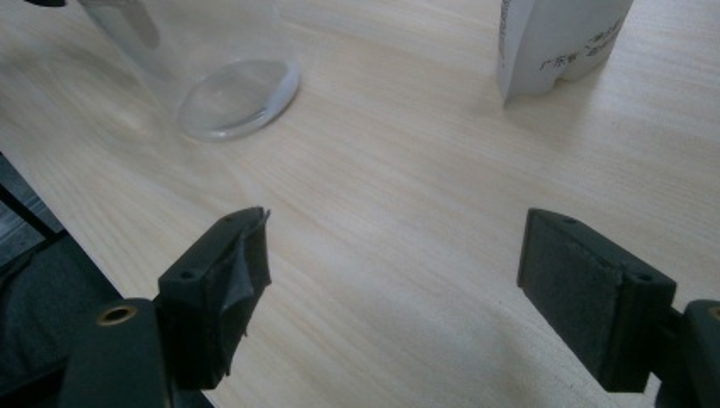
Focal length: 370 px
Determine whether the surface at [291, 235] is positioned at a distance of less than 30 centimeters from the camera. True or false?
true
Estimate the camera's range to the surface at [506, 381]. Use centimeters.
11.3 centimeters
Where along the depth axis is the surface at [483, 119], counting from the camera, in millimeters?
178 millimeters
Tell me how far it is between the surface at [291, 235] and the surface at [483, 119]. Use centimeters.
10.6 centimeters
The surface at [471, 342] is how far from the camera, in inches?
4.8 inches
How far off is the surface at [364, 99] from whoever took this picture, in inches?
7.9 inches
